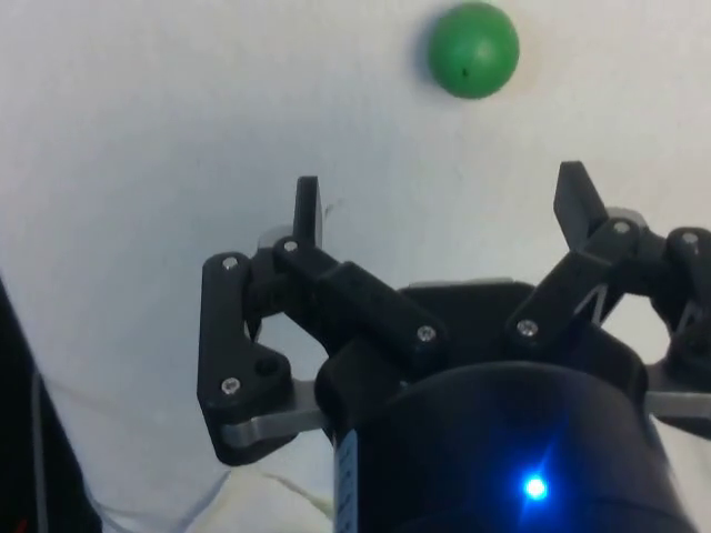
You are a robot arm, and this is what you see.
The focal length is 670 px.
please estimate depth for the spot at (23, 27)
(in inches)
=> 13.9 inches.
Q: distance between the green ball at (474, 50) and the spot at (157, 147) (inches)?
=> 7.5 inches.
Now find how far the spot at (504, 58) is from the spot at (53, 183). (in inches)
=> 10.8 inches.
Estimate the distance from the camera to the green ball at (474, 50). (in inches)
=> 12.2 inches.
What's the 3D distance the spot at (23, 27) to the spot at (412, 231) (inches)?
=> 9.5 inches.
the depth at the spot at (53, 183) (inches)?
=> 16.3 inches.
